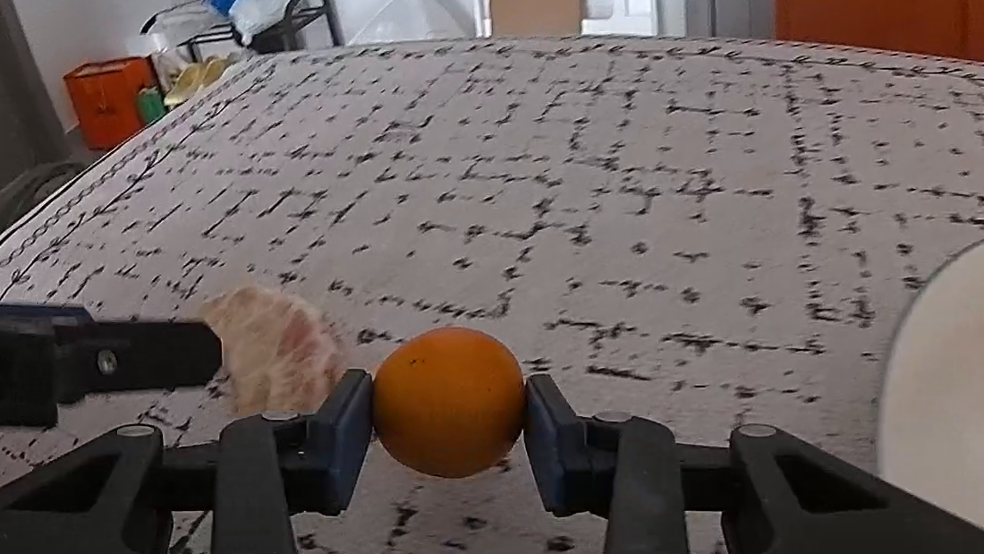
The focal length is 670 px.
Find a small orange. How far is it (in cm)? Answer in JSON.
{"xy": [450, 388], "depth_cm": 12.1}
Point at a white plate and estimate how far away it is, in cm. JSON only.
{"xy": [962, 388], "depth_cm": 14.1}
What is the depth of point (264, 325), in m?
0.227
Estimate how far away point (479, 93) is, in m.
0.397
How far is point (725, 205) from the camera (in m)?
0.258
